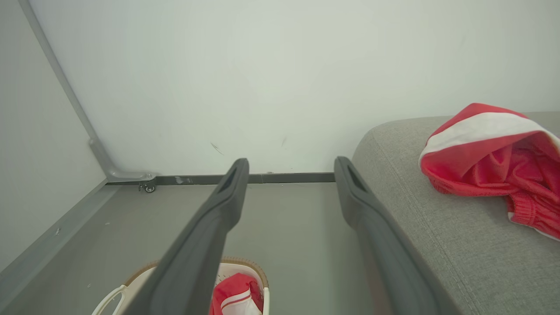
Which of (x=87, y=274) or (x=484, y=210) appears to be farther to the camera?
(x=87, y=274)

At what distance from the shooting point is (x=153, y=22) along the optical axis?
61.7 cm

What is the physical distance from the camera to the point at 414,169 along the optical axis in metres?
0.341

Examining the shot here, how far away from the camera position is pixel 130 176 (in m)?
0.899

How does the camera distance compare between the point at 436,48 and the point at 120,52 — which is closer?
the point at 436,48

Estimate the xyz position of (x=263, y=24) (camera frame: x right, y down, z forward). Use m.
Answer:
(-0.052, -0.406, 0.588)

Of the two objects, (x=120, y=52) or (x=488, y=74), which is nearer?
(x=488, y=74)

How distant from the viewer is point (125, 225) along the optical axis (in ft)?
2.583

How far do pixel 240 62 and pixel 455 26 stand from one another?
0.572m

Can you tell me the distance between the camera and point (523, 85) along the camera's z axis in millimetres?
580

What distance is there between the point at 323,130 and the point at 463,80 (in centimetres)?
41.1

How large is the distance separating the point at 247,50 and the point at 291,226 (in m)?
0.558

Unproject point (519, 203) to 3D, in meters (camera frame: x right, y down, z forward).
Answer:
(0.241, 0.031, 0.215)

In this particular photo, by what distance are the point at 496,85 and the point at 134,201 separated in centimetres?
130.5

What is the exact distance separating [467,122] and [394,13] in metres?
0.467

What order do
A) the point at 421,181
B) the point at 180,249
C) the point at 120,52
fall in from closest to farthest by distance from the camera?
the point at 180,249, the point at 421,181, the point at 120,52

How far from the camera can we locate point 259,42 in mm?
615

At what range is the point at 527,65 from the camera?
549mm

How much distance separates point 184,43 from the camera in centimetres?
64.2

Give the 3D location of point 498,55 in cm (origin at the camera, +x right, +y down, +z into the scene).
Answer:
(56.8, -31.0, 54.9)

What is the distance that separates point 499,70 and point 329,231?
651 mm

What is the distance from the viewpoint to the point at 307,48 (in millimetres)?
609

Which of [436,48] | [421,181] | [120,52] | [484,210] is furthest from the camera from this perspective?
[120,52]
